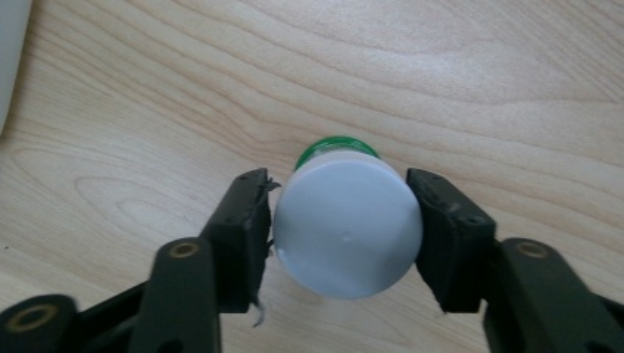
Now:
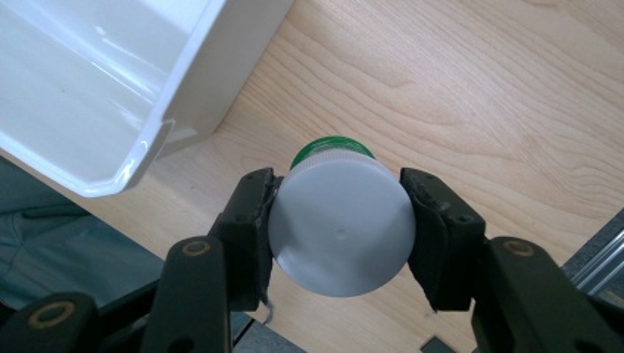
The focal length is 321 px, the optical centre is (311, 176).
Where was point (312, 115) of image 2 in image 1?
[180, 77]
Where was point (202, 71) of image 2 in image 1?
out of view
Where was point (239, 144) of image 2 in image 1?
[63, 157]
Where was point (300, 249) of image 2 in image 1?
moved
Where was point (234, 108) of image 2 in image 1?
[34, 88]
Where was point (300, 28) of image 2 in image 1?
out of view
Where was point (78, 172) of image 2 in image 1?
out of view
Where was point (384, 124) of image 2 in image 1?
[322, 70]
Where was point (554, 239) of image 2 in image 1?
out of view
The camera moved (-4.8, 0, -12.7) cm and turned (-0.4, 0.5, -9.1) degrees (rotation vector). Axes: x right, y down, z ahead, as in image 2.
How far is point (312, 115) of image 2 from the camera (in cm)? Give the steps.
Same point in image 1: (180, 77)
Lens distortion: small
With the camera's turn undone = (180, 77) rotated by (0.4, -0.5, 9.1) degrees = (194, 54)
Shift in x = 194 - 312 = -118 px
Pixels from centre = 194 - 311 = -117 px
Depth = (focal length * move right - pixels from centre * move ahead) / shift = (321 * (-4.8) - (-117) * (-12.7)) / (-118) = (-1540.8 - 1485.9) / (-118) = -3026.7 / (-118) = 25.6 cm
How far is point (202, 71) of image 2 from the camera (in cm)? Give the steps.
Same point in image 1: out of view, so can't triangulate
Estimated depth: about 15.1 cm
